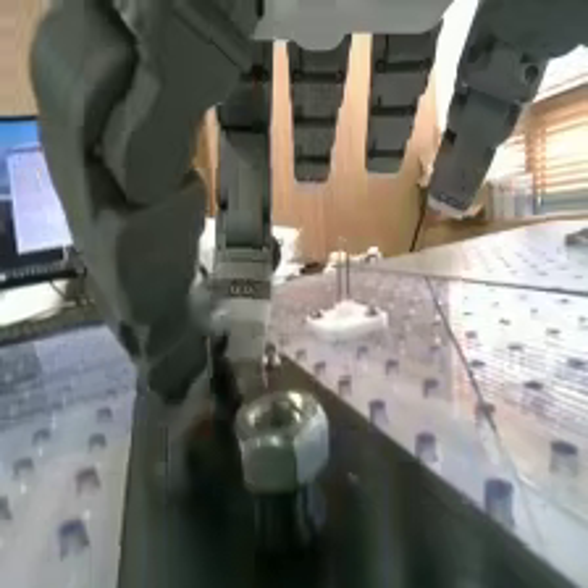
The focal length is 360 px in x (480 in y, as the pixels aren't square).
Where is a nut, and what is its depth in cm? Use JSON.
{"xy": [282, 437], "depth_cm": 6.9}
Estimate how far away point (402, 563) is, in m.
0.064
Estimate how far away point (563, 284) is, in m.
0.240
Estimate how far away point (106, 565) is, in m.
0.084
